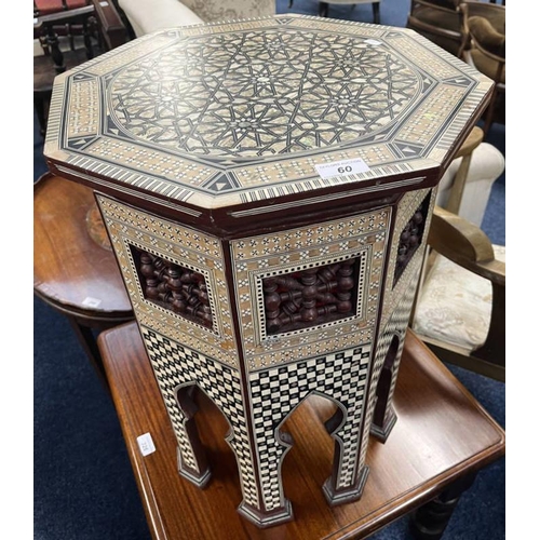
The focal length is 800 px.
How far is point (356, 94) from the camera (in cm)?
87.7
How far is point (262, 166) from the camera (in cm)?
76.5
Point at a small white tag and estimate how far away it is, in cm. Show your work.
Location: (341, 167)
Opposite edges: (316, 171), (366, 165)
Span in pixels = sqrt((366 - 316)^2 + (171 - 165)^2) = 50 px
True span: about 4.7 cm
Depth = focal length * true span / span in pixels = 800 * 4.7 / 50 = 75.2 cm
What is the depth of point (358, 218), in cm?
79.2
